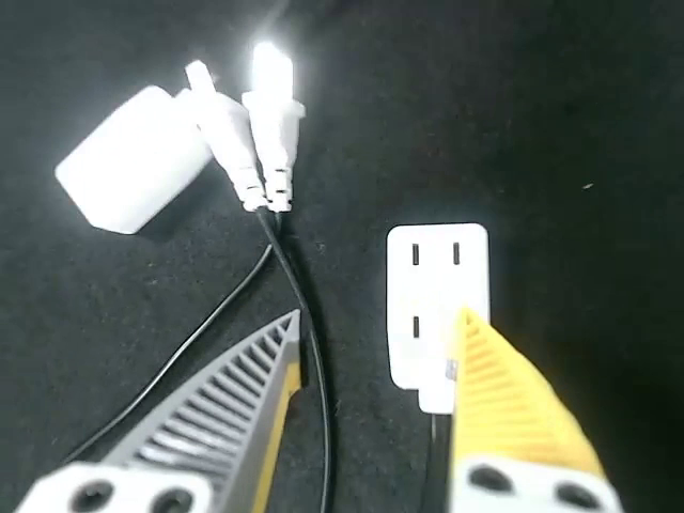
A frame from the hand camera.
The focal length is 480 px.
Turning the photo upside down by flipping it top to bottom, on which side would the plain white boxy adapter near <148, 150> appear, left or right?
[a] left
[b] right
[a] left
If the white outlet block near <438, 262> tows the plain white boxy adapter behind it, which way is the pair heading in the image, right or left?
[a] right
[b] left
[a] right
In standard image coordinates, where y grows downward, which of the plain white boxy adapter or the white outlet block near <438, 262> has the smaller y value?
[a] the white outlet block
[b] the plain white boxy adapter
[b] the plain white boxy adapter
